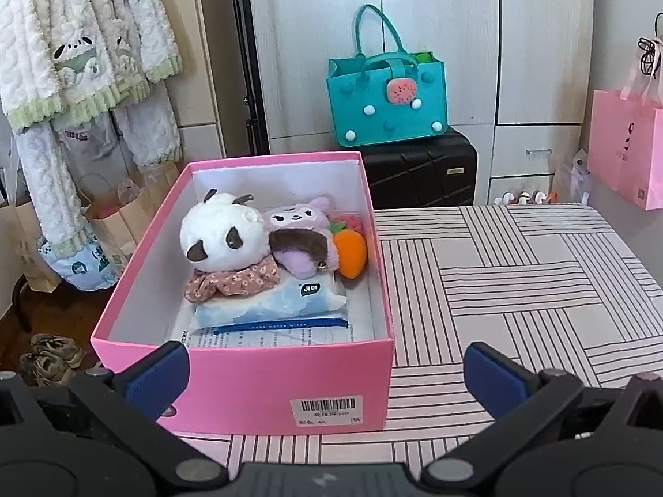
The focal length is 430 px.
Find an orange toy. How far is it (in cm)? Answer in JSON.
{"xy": [349, 242], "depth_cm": 43.4}
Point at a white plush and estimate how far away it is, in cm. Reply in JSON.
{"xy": [225, 235], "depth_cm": 37.3}
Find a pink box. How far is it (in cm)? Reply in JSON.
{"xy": [240, 390], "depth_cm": 27.7}
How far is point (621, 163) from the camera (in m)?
0.941
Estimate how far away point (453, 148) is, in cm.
106.8
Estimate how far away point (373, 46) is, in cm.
109.8
